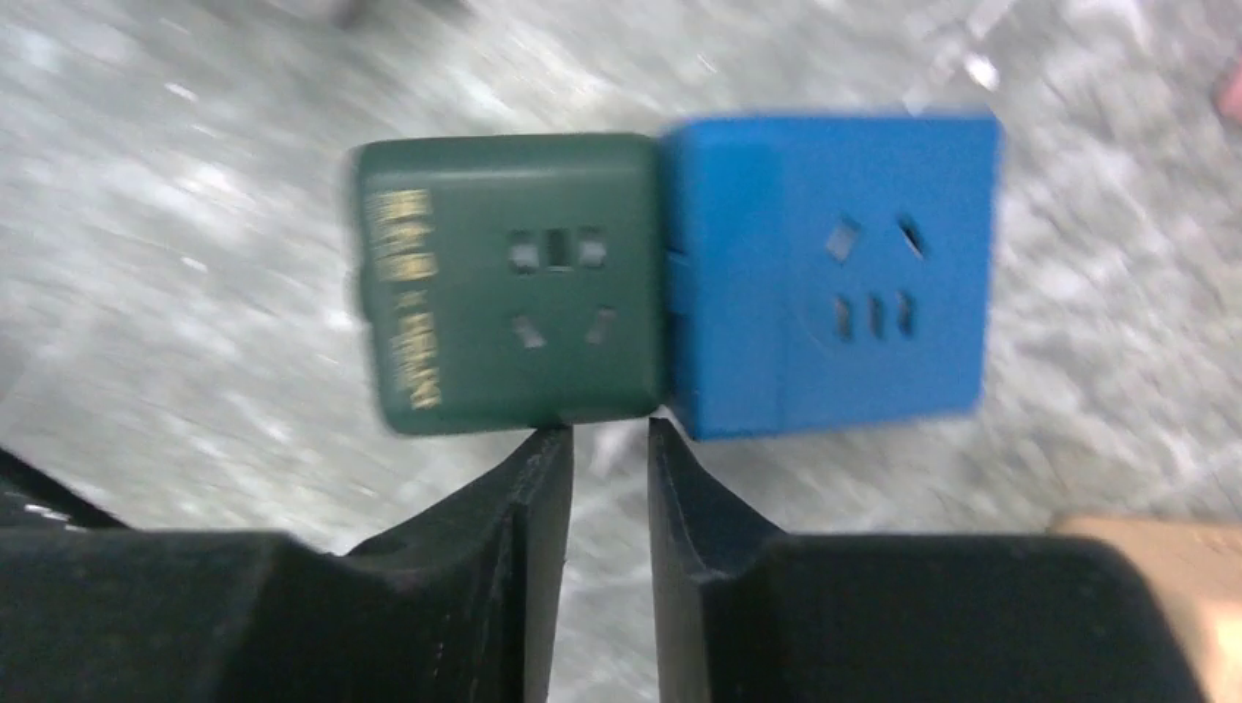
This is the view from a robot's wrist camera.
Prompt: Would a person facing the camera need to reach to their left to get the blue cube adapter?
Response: yes

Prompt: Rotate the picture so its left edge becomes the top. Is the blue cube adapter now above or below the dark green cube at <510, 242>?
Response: below

